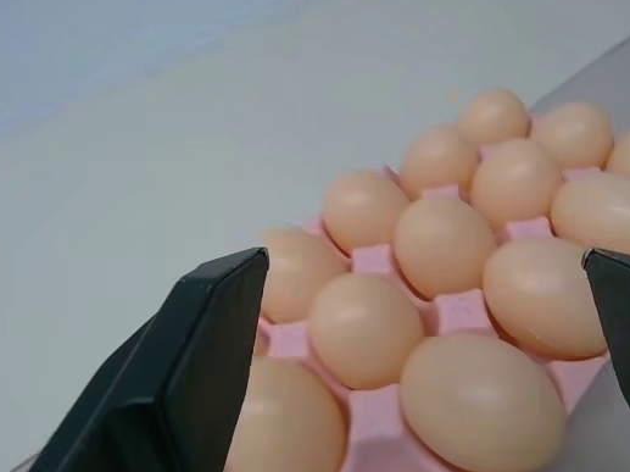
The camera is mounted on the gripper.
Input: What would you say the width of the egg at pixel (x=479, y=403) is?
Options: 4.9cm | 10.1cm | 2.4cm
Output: 4.9cm
